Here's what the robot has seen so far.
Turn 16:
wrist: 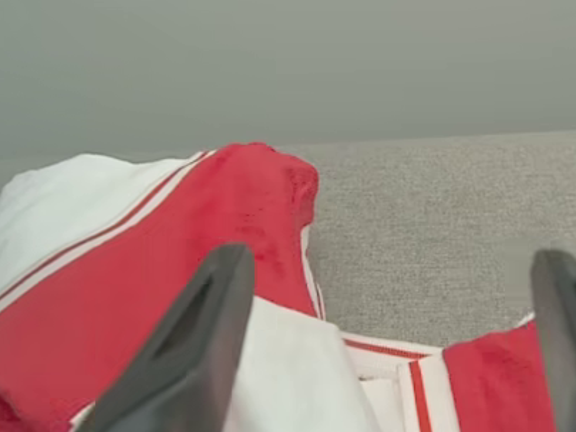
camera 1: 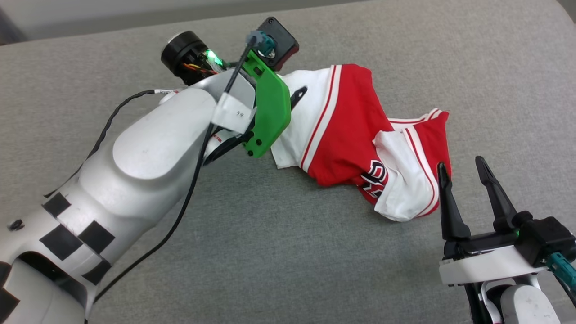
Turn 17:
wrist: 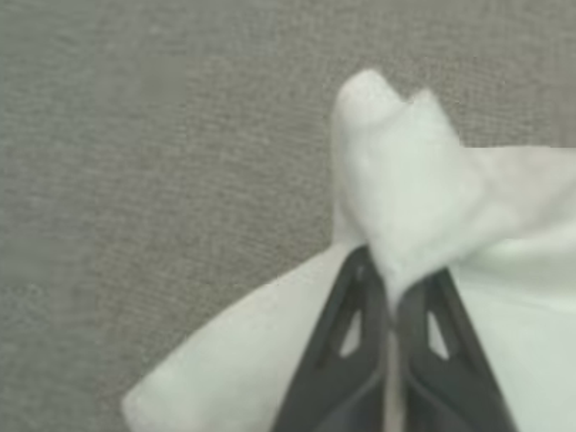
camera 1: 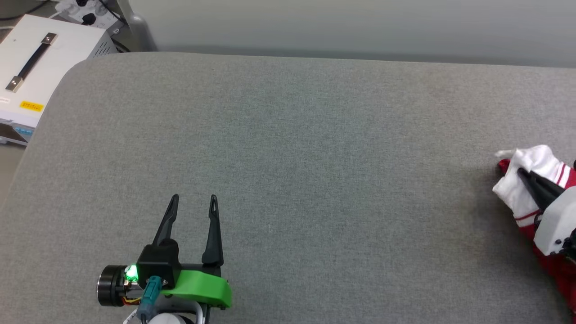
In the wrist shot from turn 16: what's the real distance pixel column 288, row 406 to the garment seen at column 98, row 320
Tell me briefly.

Best guess: 0.066m.

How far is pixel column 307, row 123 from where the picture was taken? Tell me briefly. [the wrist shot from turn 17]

0.233m or so.

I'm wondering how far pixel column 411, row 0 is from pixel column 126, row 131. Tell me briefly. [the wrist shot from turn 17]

Roughly 0.114m.

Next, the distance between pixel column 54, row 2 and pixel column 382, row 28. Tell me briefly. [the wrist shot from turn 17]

Straight line: 0.123m.

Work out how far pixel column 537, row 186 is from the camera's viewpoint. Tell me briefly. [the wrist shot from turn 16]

Somewhere near 0.353m.

